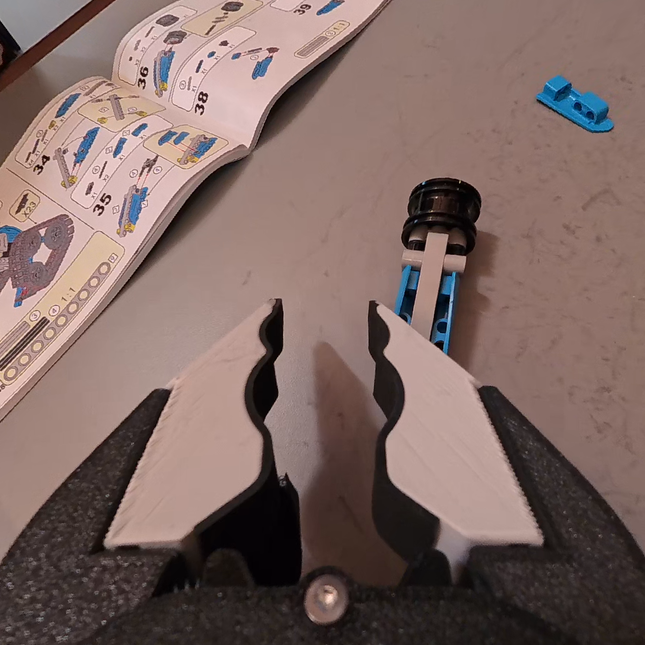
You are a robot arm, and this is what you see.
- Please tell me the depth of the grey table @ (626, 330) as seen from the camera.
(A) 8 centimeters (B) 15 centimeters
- B
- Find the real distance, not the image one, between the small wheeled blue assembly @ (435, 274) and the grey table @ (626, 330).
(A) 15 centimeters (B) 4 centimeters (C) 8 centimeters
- C
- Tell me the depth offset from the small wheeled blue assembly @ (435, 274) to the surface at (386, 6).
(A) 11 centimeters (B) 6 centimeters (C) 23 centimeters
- A
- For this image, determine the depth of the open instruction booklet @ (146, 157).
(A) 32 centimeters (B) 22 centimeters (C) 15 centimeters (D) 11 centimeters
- B
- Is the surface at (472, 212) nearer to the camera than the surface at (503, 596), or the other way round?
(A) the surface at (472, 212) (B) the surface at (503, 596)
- B
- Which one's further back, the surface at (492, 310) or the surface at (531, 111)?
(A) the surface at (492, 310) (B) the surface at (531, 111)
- B
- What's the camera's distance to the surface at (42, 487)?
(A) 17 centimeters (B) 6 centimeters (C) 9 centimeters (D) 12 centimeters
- A
